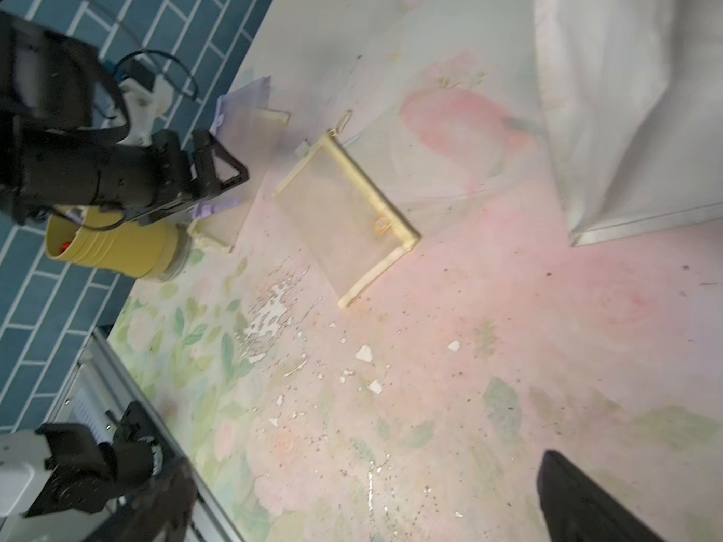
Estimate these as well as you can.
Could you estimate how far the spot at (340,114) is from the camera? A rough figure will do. approx. 20 inches
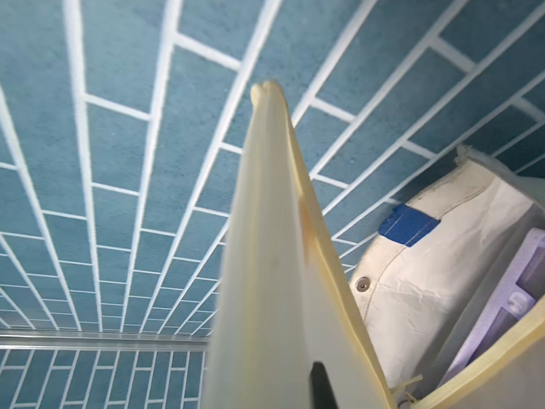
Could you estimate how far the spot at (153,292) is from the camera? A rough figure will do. approx. 20 inches
